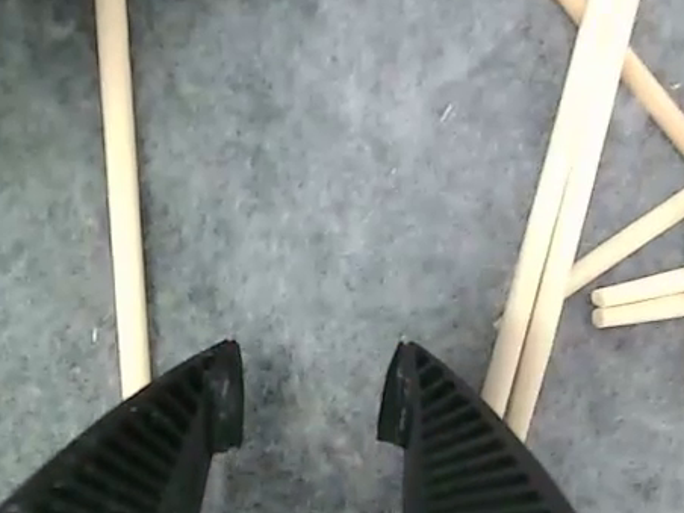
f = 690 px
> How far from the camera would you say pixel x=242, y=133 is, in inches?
6 inches
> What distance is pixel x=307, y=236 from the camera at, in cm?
15 centimetres
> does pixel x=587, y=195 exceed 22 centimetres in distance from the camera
no
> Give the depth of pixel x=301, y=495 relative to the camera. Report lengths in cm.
15 centimetres
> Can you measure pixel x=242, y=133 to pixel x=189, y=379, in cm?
5 centimetres
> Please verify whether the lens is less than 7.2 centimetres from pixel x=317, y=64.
no
